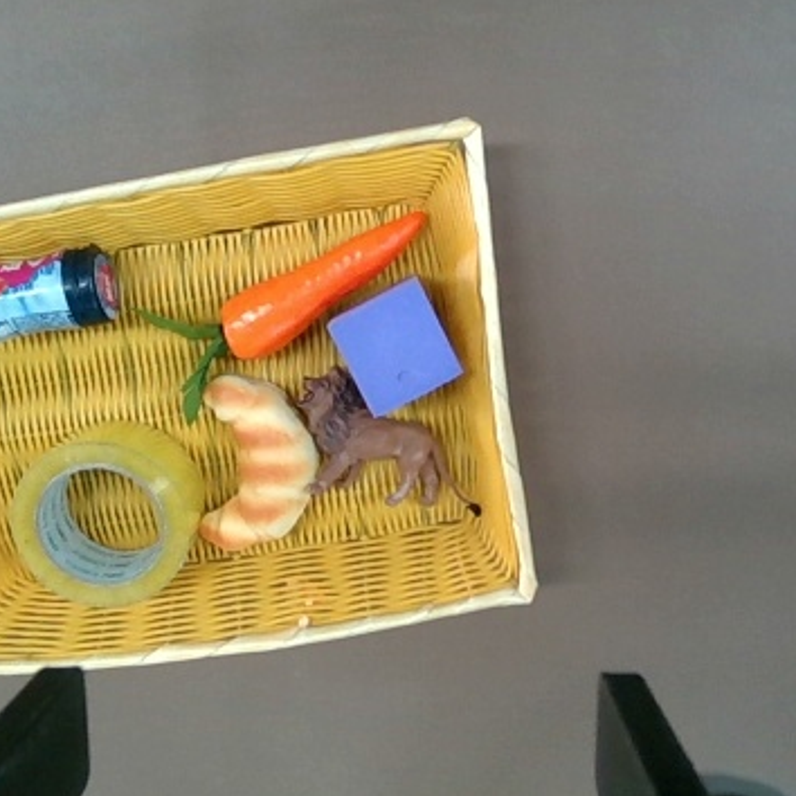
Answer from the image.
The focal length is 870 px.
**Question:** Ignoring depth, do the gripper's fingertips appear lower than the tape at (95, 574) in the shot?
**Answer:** yes

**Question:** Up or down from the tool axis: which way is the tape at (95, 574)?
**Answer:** down

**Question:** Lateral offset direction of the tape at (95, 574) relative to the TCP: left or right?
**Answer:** left

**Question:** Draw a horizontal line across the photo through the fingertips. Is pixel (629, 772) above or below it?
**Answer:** below

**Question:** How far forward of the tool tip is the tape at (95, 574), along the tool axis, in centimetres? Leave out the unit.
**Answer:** 38.4

